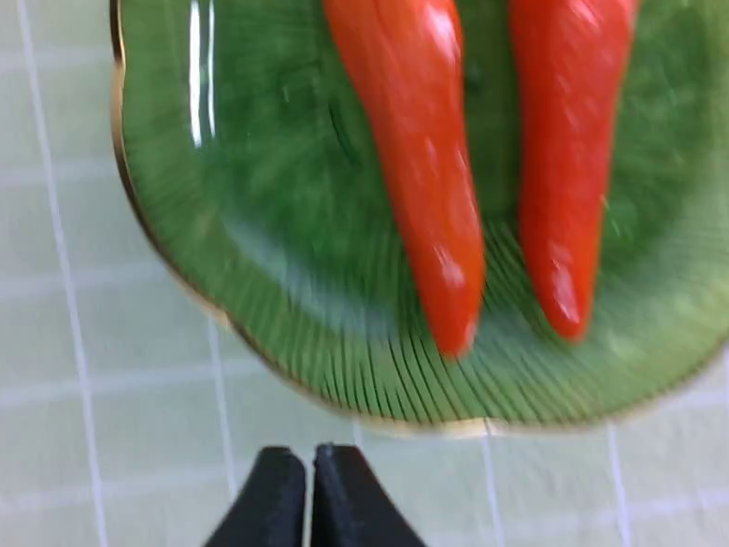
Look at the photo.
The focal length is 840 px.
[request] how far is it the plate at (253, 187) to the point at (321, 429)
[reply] Approximately 9.2 cm.
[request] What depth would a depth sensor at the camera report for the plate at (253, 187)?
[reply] The depth is 29.7 cm.
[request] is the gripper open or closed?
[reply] It looks nearly closed, with just a thin gap between the dark fingertips.
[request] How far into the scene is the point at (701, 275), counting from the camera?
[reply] 31.5 cm, roughly.
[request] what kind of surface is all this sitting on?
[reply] pale green surface with a white grid pattern
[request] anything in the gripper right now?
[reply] no, nothing held
